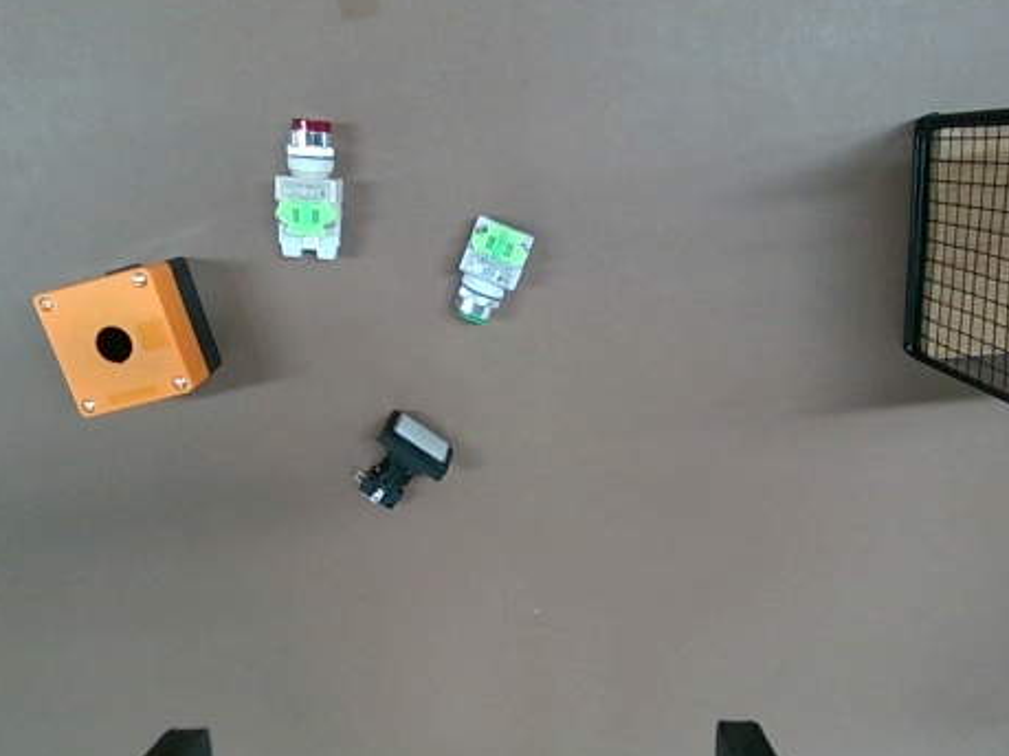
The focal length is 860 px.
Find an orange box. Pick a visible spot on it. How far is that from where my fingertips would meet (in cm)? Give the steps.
Where the fingertips would meet: at (469, 745), depth ≈ 16.4 cm
Orange box: at (128, 330), depth ≈ 50.0 cm
Ahead = object depth − fingertip depth = 50.0 − 16.4 = 33.6 cm
Right of the fingertips ≈ -22.2 cm
Down from the fingertips ≈ -11.7 cm
Distance = √(ahead² + right² + down²) = √(33.6² + (-22.2)² + (-11.7)²) = 41.9 cm
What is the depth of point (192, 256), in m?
0.55
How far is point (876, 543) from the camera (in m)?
0.64
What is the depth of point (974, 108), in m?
0.54
